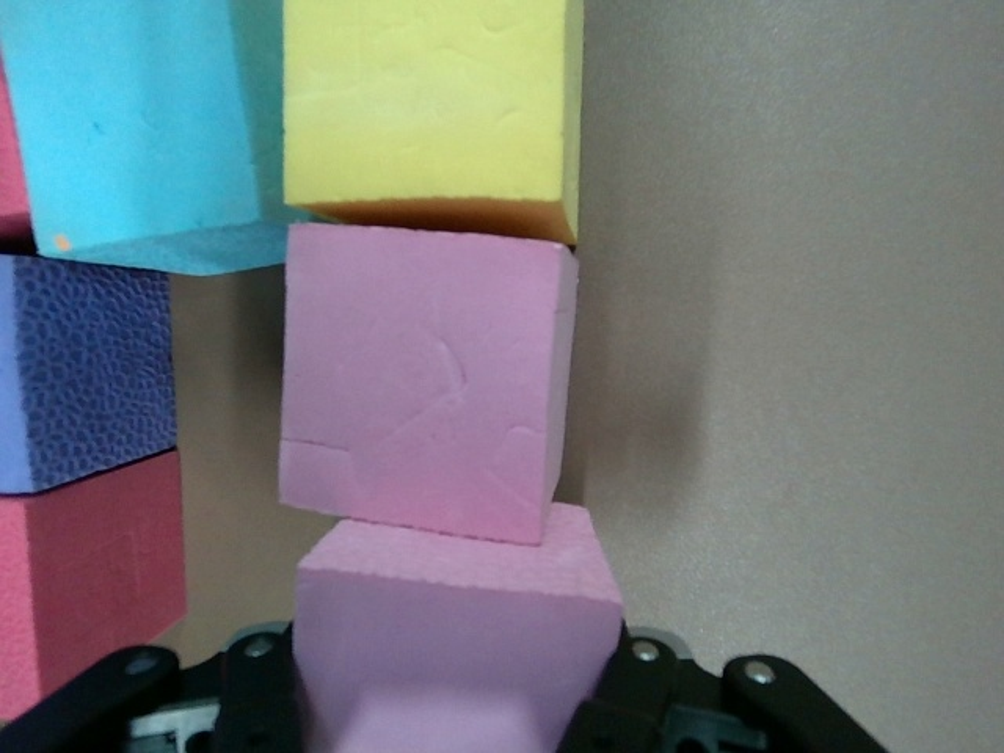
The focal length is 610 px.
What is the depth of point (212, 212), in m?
0.133
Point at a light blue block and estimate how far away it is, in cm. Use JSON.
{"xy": [151, 152], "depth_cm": 13.4}
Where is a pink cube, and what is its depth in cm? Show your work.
Pixel: (430, 338)
Opposite edges: (409, 526), (436, 232)
Size in the image = √((436 - 409)² + (526 - 232)²) = 295 px
Real size ≈ 6.0 cm
Distance from the camera = focal length · real size / size in the image = 610 · 6.0 / 295 = 12.4 cm
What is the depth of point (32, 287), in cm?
14.8
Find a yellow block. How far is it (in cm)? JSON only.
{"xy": [433, 109], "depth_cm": 12.1}
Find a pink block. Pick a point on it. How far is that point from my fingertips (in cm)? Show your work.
Where the fingertips would meet: pixel (468, 613), depth ≈ 16.4 cm
Pink block: pixel (444, 643), depth ≈ 10.7 cm
Ahead = object depth - fingertip depth = 10.7 - 16.4 = -5.7 cm
Right of the fingertips ≈ -0.1 cm
Down from the fingertips ≈ -1.6 cm
Distance = √(ahead² + right² + down²) = √((-5.7)² + (-0.1)² + (-1.6)²) = 5.9 cm
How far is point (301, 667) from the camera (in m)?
0.108
